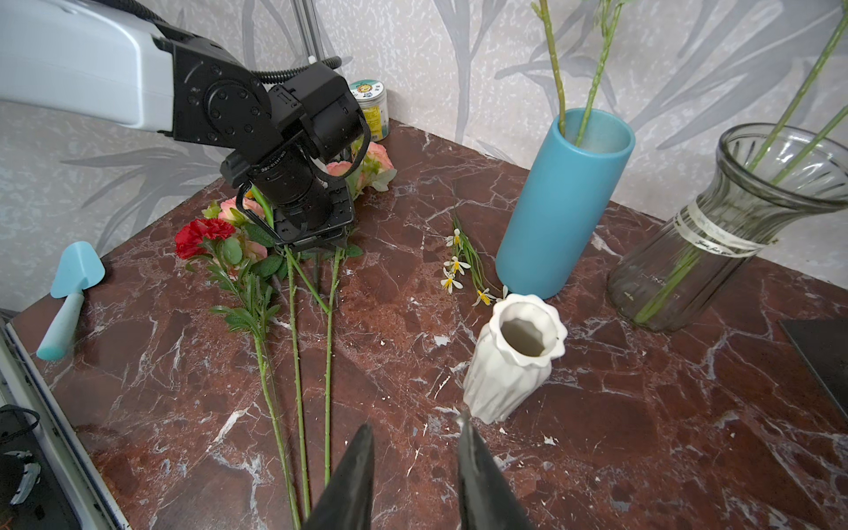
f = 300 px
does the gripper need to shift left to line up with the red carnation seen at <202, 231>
yes
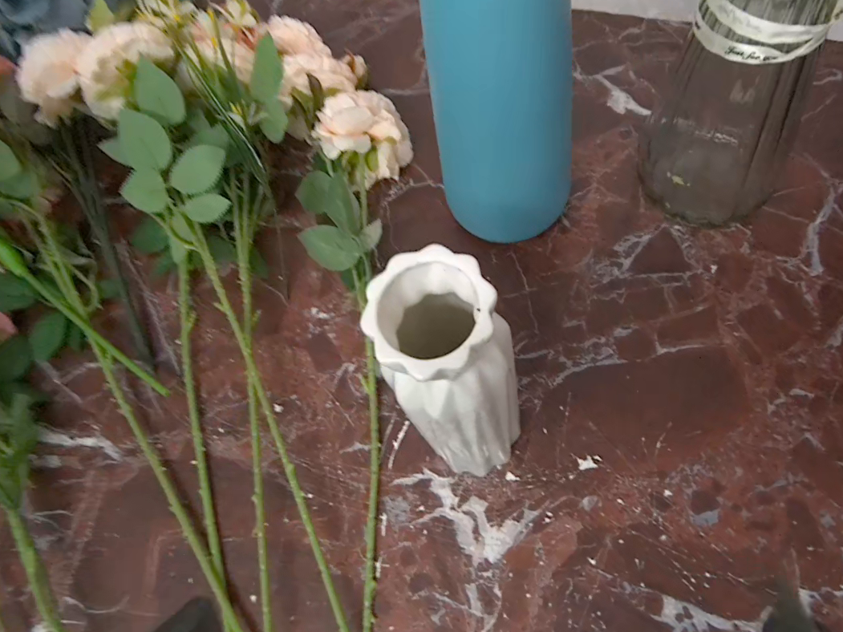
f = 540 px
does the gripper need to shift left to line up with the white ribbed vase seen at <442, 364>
yes
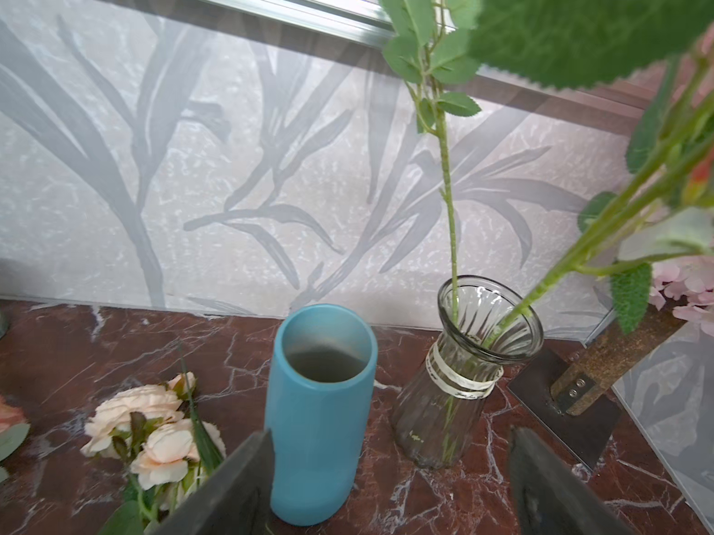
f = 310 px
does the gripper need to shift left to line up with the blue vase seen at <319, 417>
yes
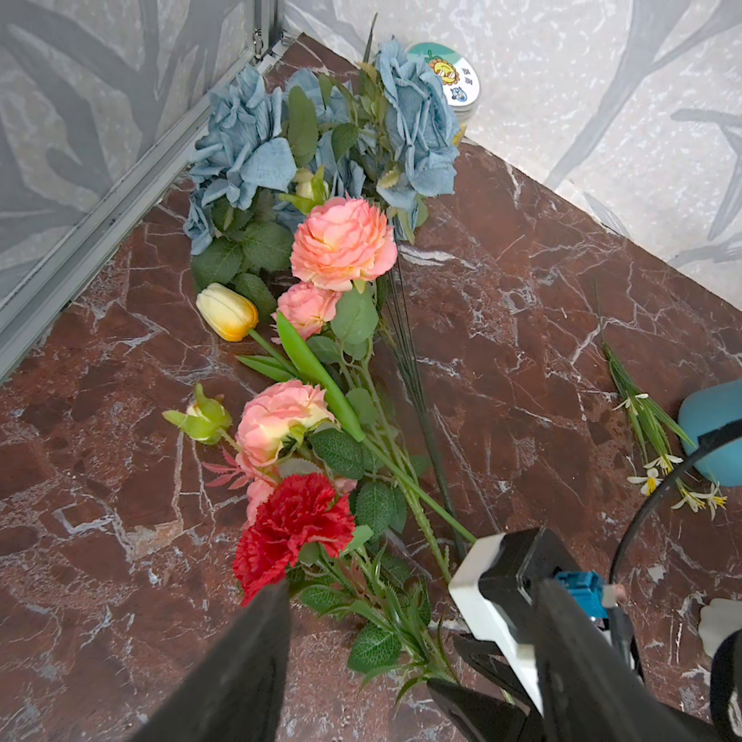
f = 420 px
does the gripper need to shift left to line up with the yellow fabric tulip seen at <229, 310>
yes
